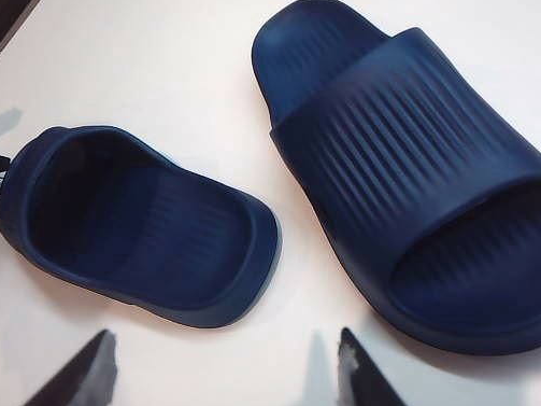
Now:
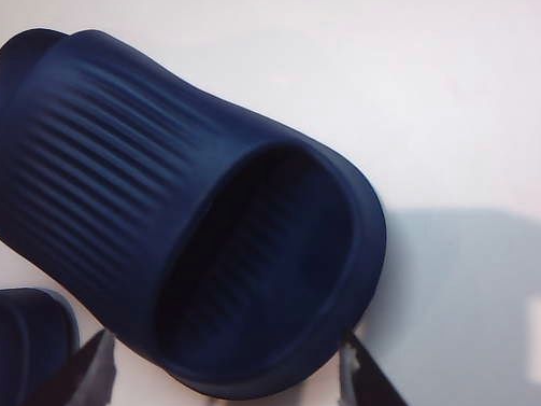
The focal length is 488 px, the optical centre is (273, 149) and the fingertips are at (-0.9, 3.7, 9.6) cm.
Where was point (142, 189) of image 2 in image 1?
[425, 172]
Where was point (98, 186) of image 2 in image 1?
[389, 158]
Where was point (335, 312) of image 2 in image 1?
out of view
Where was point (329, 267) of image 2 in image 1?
out of view
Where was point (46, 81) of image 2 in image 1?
[379, 66]
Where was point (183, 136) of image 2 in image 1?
[470, 145]
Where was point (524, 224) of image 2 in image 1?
out of view
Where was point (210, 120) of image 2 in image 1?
[495, 141]
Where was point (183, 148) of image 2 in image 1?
[468, 154]
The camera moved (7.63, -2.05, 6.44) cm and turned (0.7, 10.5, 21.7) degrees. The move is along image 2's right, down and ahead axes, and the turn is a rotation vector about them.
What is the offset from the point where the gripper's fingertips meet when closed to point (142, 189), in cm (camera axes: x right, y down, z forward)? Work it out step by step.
In image 1: (425, 172)
Lens distortion: small
Without the rotation = (425, 172) rotated by (-0.7, -10.5, -21.7) degrees = (332, 138)
Disparity in x = 332 - 142 = 190 px
Pixels from centre = 332 - 273 = 59 px
Depth = (focal length * move right - pixels from centre * move ahead) / disparity = (488 * 7.63 - 59 * 6.44) / 190 = (3723.44 - 379.96) / 190 = 3343.48 / 190 = 17.6 cm
Right of the camera = (x - centre x) * depth / focal length = (142 - 273) * 17.6 / 488 = -4.7 cm
Down from the camera = (y - centre y) * depth / focal length = (189 - 149) * 17.6 / 488 = 1.4 cm
Offset = (right, down, depth) - fingertips = (-4.7, 1.4, 17.6) - (-0.9, 3.7, 9.6) = (-3.8, -2.3, 8.0) cm
Is that point where the fingertips would close? no
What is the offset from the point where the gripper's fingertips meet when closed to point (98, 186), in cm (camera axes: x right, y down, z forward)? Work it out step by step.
In image 1: (389, 158)
Lens distortion: small
Without the rotation = (389, 158) rotated by (-0.7, -10.5, -21.7) degrees = (296, 138)
Disparity in x = 296 - 98 = 198 px
Pixels from centre = 296 - 273 = 23 px
Depth = (focal length * move right - pixels from centre * move ahead) / disparity = (488 * 7.63 - 23 * 6.44) / 198 = (3723.44 - 148.12) / 198 = 3575.32 / 198 = 18.1 cm
Right of the camera = (x - centre x) * depth / focal length = (98 - 273) * 18.1 / 488 = -6.5 cm
Down from the camera = (y - centre y) * depth / focal length = (186 - 149) * 18.1 / 488 = 1.4 cm
Offset = (right, down, depth) - fingertips = (-6.5, 1.4, 18.1) - (-0.9, 3.7, 9.6) = (-5.6, -2.3, 8.5) cm
Is that point where the fingertips would close? no
